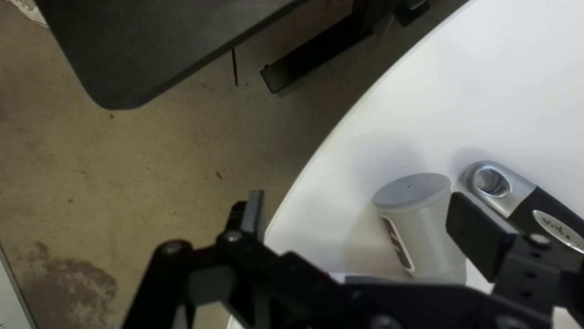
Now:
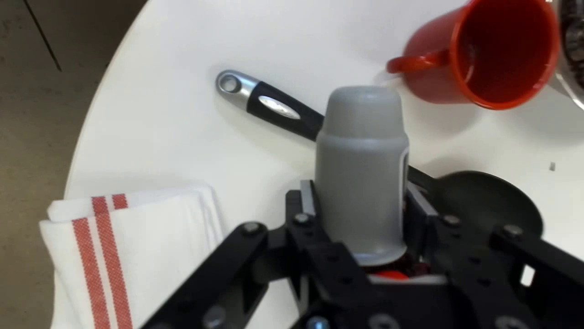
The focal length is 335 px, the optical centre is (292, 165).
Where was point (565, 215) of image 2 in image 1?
out of view
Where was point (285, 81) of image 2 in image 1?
[561, 184]
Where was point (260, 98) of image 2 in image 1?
[534, 212]
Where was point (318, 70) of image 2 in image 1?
out of view
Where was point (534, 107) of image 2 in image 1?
out of view
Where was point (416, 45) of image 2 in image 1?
out of view
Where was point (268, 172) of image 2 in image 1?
hidden
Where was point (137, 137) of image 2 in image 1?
[344, 215]
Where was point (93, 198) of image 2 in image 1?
hidden
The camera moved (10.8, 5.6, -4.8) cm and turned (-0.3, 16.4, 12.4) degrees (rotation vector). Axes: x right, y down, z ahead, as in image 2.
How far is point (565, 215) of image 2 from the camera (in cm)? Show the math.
Match in image 1: out of view, so can't triangulate
Depth ≈ 37.9 cm
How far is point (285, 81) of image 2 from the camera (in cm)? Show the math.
Match in image 1: (561, 184)
Lens distortion: small
Corrected for the turn = (561, 184) rotated by (0.3, -16.4, -12.4) degrees = (428, 140)
Shift in x = 428 - 285 = 143 px
Pixels from centre = 428 - 292 = 136 px
Depth = (focal length · move right - pixels from centre · move ahead) / shift = (335 · 10.8 - 136 · (-4.8)) / 143 = (3618 - (-652.8)) / 143 = 4270.8 / 143 = 29.9 cm
